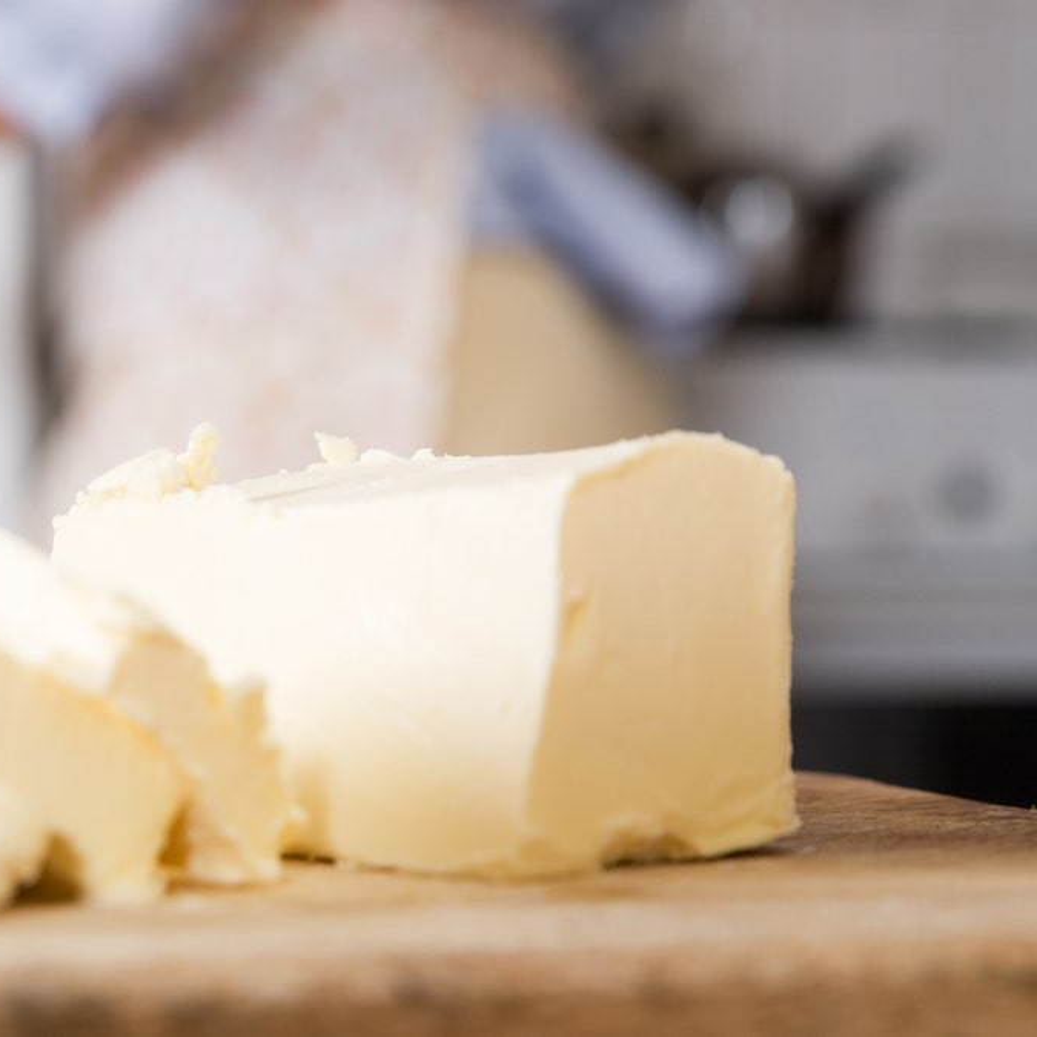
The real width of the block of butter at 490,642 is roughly 5.7cm.
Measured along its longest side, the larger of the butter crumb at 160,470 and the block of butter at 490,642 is the block of butter.
